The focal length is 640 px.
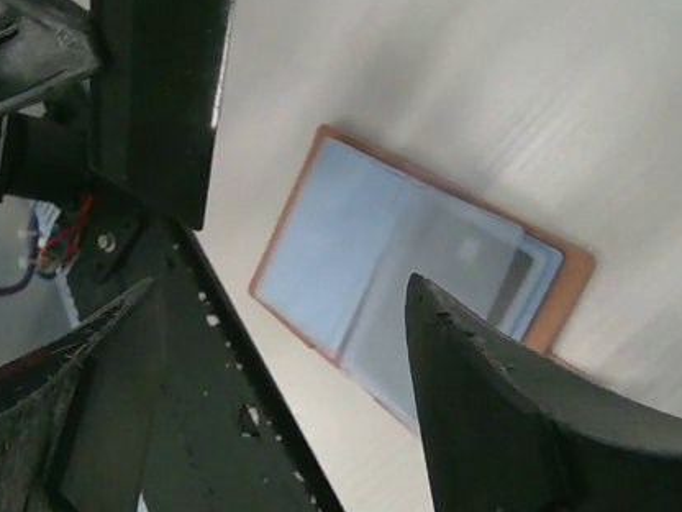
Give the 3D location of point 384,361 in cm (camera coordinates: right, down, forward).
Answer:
(1.9, 4.7, 29.6)

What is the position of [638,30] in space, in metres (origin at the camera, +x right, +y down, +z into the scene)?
(0.115, -0.088, 0.248)

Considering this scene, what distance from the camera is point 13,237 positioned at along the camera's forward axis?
57.6 centimetres

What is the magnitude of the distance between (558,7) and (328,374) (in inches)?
7.88

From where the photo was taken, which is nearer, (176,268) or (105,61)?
(105,61)

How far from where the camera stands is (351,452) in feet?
1.03

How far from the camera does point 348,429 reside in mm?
316

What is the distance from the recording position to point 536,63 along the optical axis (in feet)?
0.90

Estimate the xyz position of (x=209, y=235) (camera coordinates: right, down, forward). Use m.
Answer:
(-0.083, -0.013, 0.399)

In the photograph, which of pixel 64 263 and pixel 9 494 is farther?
pixel 64 263

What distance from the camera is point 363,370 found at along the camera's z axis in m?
0.30

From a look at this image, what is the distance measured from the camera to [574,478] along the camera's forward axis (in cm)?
6.6

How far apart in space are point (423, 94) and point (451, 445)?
0.736 feet

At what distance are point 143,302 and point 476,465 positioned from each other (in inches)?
2.63

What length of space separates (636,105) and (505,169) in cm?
5.6

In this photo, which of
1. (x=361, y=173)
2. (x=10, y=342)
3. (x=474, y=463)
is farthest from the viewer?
(x=10, y=342)

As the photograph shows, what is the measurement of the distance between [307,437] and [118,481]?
0.23 meters

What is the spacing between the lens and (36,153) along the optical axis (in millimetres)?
438

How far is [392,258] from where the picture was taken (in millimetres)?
299

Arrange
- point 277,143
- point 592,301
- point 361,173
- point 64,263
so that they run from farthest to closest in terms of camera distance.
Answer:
point 64,263 > point 277,143 > point 361,173 > point 592,301

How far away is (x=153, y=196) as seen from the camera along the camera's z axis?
21.4 centimetres

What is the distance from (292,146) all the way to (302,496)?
184 mm

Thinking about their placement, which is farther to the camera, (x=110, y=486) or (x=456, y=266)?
(x=456, y=266)
